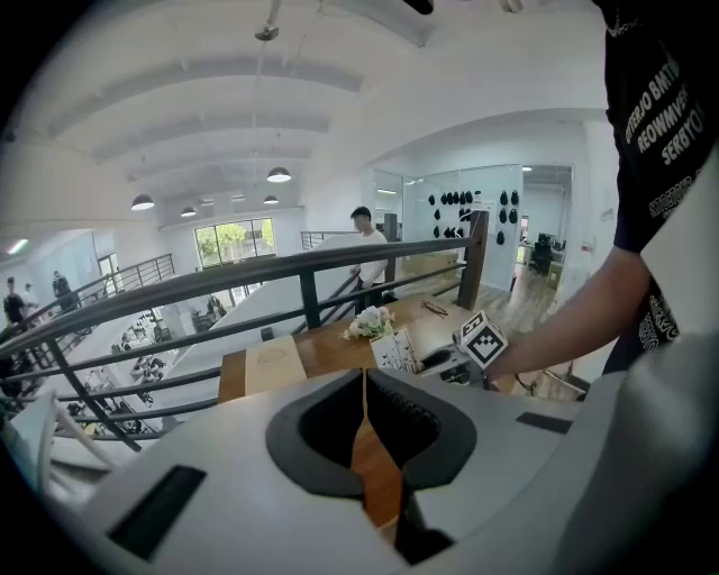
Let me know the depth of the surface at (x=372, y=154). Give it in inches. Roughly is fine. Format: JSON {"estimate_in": 95}
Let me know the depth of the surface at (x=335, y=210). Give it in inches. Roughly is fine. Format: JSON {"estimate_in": 162}
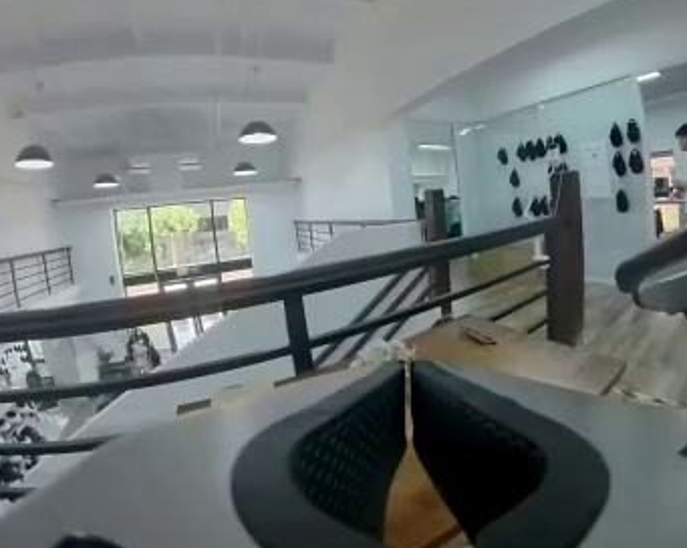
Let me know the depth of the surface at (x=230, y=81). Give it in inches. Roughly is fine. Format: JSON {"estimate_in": 175}
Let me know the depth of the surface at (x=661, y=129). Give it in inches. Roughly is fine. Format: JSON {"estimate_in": 137}
